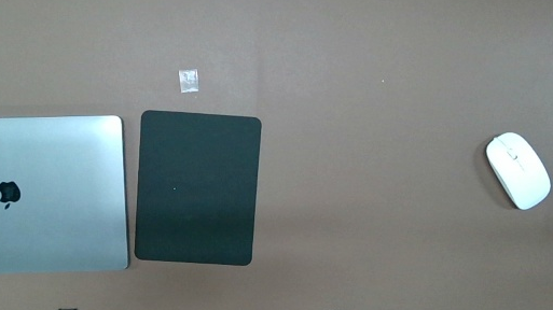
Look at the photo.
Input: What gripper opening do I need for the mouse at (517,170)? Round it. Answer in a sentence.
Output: The mouse at (517,170) measures 6 centimetres across.
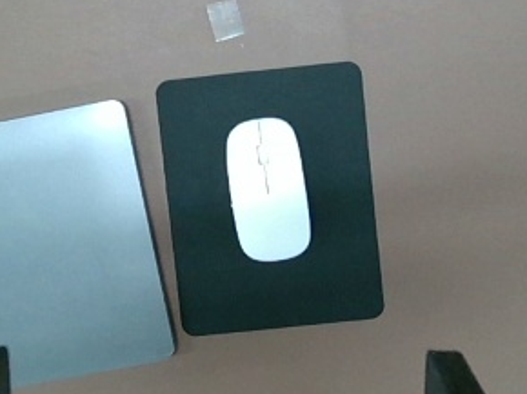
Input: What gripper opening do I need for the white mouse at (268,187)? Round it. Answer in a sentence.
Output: The white mouse at (268,187) measures 6 centimetres across.
